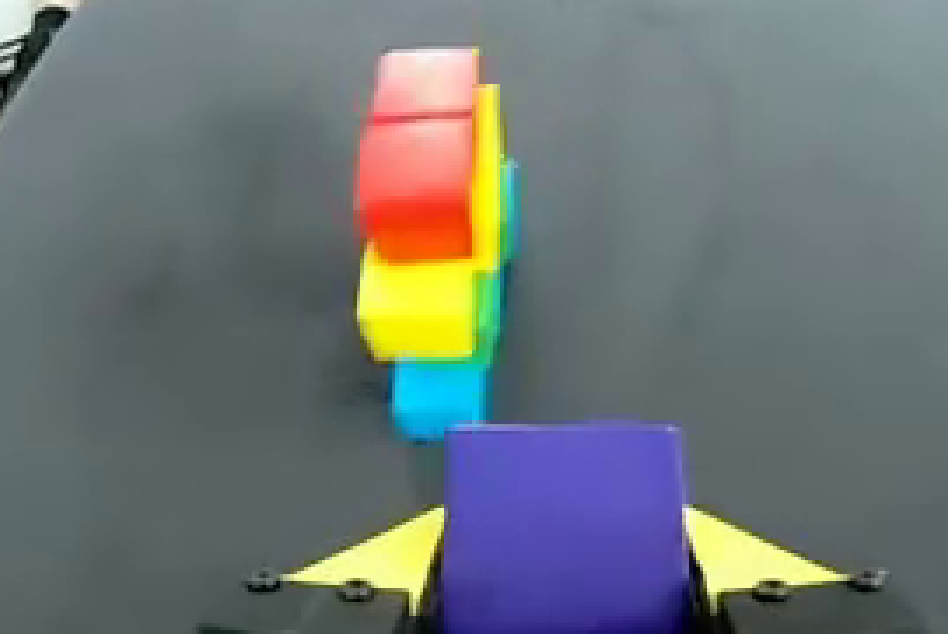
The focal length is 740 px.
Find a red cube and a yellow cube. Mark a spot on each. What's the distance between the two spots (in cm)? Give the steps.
Red cube: at (414, 162), depth ≈ 20.0 cm
Yellow cube: at (414, 309), depth ≈ 20.7 cm
Difference in the image plane ≈ 4.1 cm
Depth difference = 20.7 − 20.0 = 0.7 cm
Straight-line distance = √(difference in the image plane² + depth difference²) = √(4.1² + 0.7²) = 4.2 cm
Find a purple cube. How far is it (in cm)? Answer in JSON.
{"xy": [564, 520], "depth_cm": 9.1}
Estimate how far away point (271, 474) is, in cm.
26.5
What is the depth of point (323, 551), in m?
0.25
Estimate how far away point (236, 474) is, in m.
0.26
